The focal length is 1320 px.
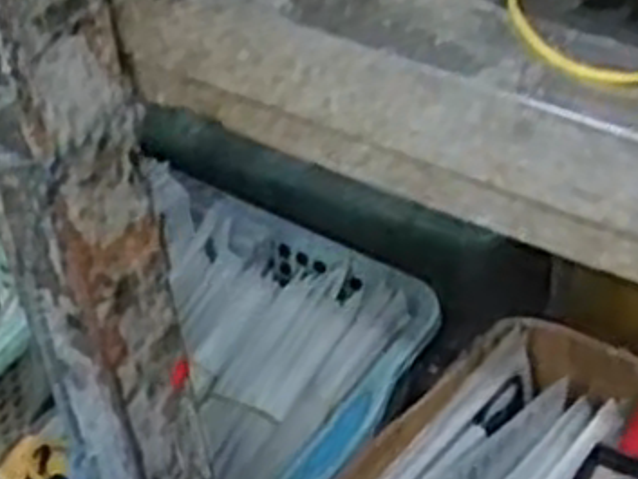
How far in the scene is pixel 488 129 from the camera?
0.871 feet

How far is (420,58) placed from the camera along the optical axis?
0.265m

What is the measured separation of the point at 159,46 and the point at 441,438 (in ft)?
1.054

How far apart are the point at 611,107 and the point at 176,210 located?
18.06 inches

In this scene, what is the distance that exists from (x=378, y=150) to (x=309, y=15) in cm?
3.3

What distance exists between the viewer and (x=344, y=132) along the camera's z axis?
29.1 centimetres

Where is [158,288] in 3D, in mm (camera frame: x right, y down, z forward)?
(-44, 13, 360)

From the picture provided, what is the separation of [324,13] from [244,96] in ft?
0.109

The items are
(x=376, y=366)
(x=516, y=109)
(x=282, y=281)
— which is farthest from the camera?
(x=282, y=281)

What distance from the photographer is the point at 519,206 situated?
10.86 inches

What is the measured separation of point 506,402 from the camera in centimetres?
62.0

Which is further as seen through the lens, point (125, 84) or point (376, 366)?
point (376, 366)

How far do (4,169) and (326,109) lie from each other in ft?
0.269

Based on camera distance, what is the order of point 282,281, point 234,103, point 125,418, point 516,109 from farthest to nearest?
point 282,281, point 125,418, point 234,103, point 516,109

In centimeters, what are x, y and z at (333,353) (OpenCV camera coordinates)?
(0.7, 5.6, 64.2)

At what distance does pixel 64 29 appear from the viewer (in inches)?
11.59

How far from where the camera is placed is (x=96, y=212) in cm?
32.5

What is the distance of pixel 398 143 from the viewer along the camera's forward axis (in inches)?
11.18

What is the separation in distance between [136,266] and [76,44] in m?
0.071

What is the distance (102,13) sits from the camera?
0.994ft

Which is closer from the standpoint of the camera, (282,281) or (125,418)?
(125,418)

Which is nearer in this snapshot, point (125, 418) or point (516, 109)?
point (516, 109)

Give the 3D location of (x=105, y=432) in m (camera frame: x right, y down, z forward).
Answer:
(-0.061, 0.056, 0.378)
